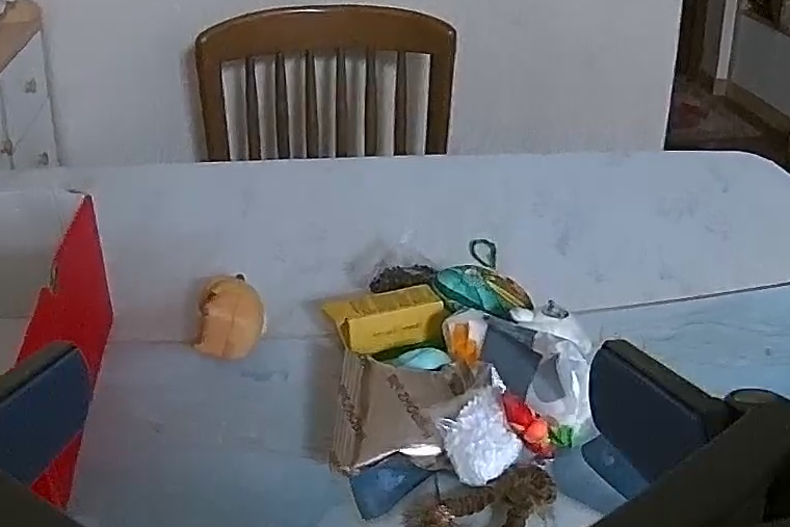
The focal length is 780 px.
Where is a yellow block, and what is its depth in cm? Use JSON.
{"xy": [409, 316], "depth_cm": 52.9}
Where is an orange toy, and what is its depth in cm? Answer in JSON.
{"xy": [230, 307], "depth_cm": 51.6}
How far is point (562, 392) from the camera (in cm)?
42.9
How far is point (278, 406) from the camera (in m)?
0.487
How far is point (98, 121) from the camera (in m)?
1.461
